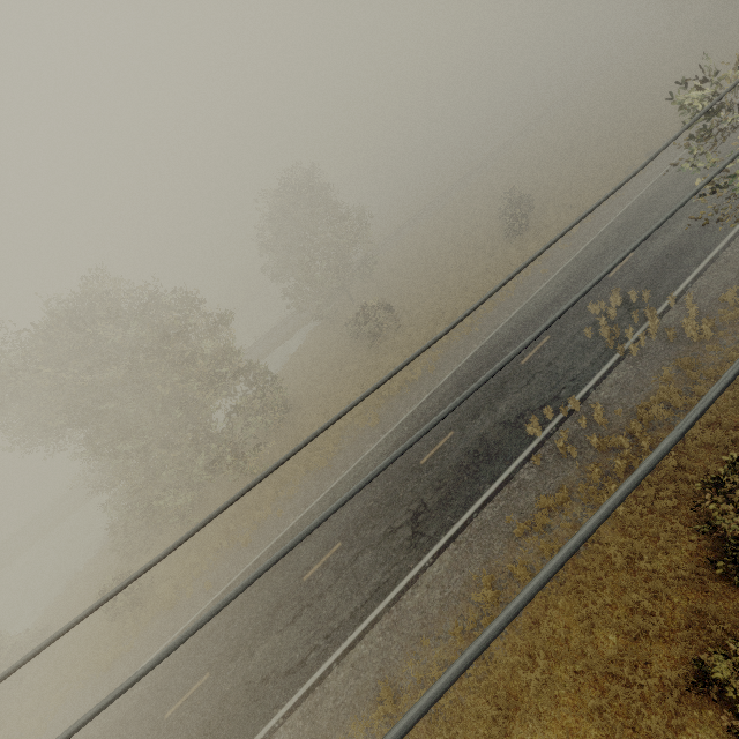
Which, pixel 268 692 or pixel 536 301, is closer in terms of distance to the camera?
pixel 268 692

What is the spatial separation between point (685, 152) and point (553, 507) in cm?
2885

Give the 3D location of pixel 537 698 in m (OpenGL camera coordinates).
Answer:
(4.57, -8.93, -10.05)

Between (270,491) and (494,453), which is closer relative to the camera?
(494,453)

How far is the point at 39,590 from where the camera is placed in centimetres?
3105

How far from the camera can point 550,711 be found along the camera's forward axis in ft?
31.9

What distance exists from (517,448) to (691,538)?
6004 mm

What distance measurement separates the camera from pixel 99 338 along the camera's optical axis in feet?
66.0

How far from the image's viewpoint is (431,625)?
12609 millimetres

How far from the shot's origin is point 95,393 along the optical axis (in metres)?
18.5

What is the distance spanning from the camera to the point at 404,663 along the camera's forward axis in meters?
12.2

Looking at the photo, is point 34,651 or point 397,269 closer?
point 34,651

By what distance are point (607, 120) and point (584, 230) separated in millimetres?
24220

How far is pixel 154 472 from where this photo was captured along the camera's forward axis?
73.0 ft

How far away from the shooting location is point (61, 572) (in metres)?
31.3

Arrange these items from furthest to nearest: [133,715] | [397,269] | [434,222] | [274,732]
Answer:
[434,222]
[397,269]
[133,715]
[274,732]

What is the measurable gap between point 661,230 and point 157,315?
29.8 meters

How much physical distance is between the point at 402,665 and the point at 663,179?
3221 cm

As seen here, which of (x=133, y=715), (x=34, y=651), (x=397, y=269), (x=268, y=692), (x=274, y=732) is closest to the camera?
(x=34, y=651)
